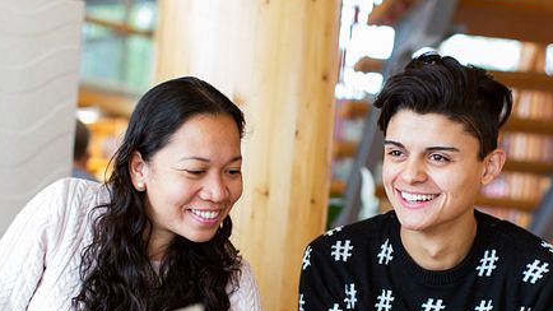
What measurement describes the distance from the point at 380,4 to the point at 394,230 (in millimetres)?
2923

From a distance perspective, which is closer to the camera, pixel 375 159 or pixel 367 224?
pixel 367 224

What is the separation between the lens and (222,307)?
81.5 inches

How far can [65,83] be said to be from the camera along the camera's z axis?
11.3 feet

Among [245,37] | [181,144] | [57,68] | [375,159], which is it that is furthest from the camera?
[375,159]

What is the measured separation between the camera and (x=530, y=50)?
7328mm

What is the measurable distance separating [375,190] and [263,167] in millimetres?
2082

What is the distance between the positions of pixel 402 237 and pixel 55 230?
736 millimetres

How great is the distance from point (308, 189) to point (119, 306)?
900mm

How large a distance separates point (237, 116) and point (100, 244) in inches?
15.2

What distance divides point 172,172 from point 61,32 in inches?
62.4

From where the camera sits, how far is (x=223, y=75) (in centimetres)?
274

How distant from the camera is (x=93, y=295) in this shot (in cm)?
199

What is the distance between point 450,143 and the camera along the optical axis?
210 cm

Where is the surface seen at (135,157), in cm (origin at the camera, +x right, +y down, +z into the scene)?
(-29, 0, 207)

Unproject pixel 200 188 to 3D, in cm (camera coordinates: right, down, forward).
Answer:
(-15, 6, 200)

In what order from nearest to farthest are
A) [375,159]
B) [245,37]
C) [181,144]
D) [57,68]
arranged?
[181,144] → [245,37] → [57,68] → [375,159]

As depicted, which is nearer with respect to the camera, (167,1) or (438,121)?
(438,121)

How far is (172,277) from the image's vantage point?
2077 millimetres

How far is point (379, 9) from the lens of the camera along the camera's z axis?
4909 millimetres

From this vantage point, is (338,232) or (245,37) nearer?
(338,232)

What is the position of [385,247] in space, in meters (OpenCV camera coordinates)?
(0.24, 0.20, 2.19)

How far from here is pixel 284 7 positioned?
2726 mm
